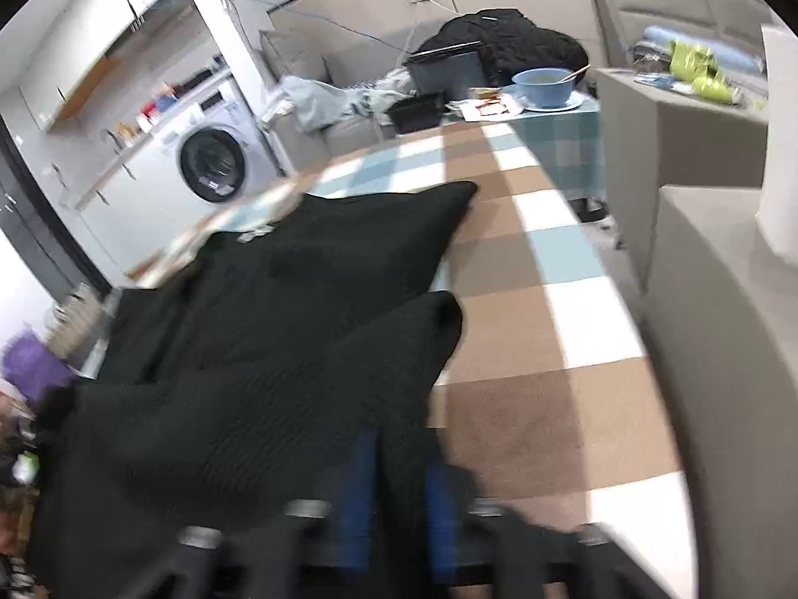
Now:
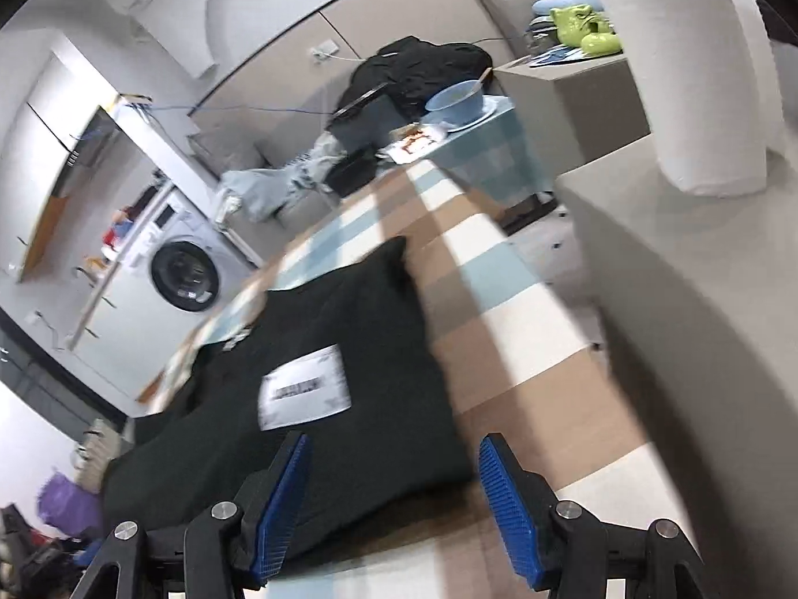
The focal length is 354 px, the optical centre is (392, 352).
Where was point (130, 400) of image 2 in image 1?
[120, 272]
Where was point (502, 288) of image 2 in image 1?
[568, 268]
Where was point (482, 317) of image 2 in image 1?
[543, 288]
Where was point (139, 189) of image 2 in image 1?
[194, 69]
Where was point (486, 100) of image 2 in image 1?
[572, 94]
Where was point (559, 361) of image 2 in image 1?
[613, 361]
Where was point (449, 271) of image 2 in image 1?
[513, 232]
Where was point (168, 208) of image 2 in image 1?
[218, 94]
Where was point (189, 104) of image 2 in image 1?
[272, 1]
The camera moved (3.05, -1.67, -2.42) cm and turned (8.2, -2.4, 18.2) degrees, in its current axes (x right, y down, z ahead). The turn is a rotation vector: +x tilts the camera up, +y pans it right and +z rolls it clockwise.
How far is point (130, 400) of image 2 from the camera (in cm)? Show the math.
Match in image 1: (120, 272)
Lens distortion: too large to triangulate
Depth ~ 273.2 cm
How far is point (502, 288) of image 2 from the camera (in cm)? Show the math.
Match in image 1: (568, 268)
Lens distortion: too large to triangulate
Depth ~ 24.4 cm
